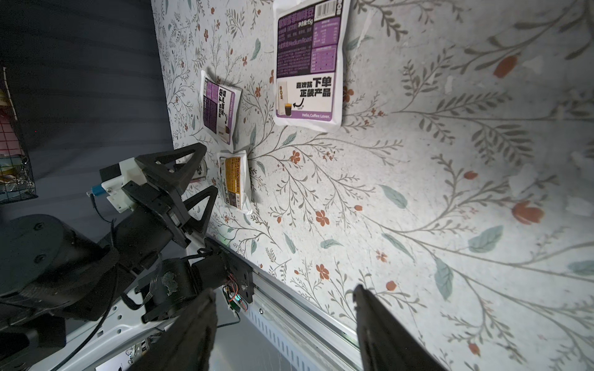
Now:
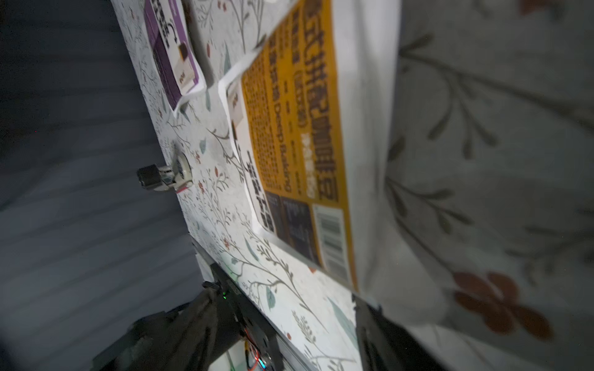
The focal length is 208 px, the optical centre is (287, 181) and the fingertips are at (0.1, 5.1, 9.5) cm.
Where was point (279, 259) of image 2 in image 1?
[263, 220]
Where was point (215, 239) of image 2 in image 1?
[215, 217]
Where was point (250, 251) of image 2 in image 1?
[245, 220]
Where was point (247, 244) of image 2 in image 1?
[245, 216]
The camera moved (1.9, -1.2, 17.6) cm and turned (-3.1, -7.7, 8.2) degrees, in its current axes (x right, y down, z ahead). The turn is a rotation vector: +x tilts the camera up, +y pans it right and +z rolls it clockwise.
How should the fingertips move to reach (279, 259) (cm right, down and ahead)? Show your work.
Match in image 1: (263, 220)
Lens distortion: small
Corrected for the turn = (263, 220) rotated by (3.1, 7.7, -8.2) degrees = (296, 209)
Parallax in y = 209 - 259 = -50 px
Pixels from centre = 209 - 181 = 28 px
Depth = (focal length * move down - pixels from centre * move ahead) / parallax = (208 * (-1.2) - 28 * 17.6) / (-50) = (-249.6 - 492.8) / (-50) = -742.4 / (-50) = 14.8 cm
Right of the camera ~ -0.6 cm
Down from the camera ~ 5.2 cm
From the fingertips = (right, down, depth) - fingertips = (-0.6, 5.2, 14.8) - (0.1, 5.1, 9.5) = (-0.7, 0.1, 5.3) cm
Is that point where the fingertips would close? no
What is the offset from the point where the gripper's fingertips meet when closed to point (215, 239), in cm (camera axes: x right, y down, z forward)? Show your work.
Match in image 1: (215, 217)
Lens distortion: small
Corrected for the turn = (215, 217) rotated by (3.1, 7.7, -8.2) degrees = (250, 212)
Parallax in x = 250 - 215 = 35 px
Pixels from centre = 250 - 287 = -37 px
Depth = (focal length * move right - pixels from centre * move ahead) / parallax = (208 * 1.9 - (-37) * 17.6) / 35 = (395.2 - (-651.2)) / 35 = 1046.4 / 35 = 29.9 cm
Right of the camera ~ -10.5 cm
Down from the camera ~ 7.7 cm
From the fingertips = (right, down, depth) - fingertips = (-10.5, 7.7, 29.9) - (0.1, 5.1, 9.5) = (-10.6, 2.6, 20.4) cm
Is that point where the fingertips would close? no
